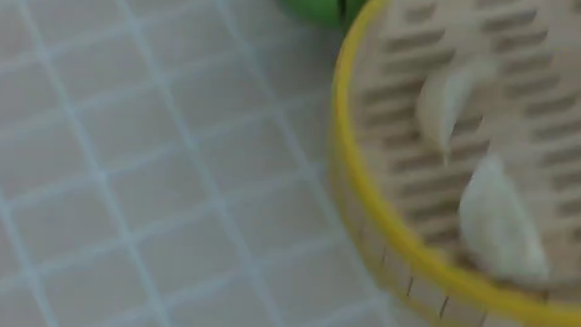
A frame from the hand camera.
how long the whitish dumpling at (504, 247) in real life 5.5 centimeters
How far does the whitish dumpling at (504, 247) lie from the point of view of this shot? 49.4 centimeters
